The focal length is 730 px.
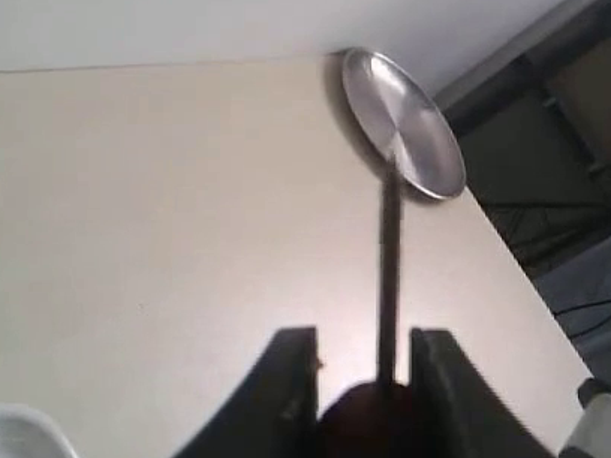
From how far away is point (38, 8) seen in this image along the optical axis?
413 millimetres

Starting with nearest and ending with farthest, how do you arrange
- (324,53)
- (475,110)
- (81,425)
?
(81,425), (324,53), (475,110)

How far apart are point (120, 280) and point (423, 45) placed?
27.64 inches

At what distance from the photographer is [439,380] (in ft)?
0.32

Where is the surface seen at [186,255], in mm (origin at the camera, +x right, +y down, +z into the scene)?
(-76, 17, 484)

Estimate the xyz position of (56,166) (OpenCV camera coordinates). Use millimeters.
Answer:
(-145, -37, 445)

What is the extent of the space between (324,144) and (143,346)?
1.041ft

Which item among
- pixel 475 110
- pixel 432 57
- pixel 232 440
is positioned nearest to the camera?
pixel 232 440

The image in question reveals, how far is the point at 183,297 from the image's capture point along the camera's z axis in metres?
0.46

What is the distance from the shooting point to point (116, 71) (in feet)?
1.73

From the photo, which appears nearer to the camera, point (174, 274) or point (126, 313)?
point (126, 313)

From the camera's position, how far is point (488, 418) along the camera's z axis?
8.8 centimetres

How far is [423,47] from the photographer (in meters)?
1.03

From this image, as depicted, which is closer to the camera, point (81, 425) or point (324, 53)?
point (81, 425)

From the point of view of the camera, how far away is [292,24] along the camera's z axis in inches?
25.69

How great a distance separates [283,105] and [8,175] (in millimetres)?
300

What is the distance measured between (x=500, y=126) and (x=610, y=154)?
651mm

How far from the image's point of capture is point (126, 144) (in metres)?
0.50

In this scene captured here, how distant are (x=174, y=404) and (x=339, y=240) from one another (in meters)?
0.24

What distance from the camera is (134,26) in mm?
491

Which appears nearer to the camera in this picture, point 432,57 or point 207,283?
point 207,283

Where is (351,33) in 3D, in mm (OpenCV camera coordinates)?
(48, -208, 773)

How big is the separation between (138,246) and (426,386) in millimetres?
377
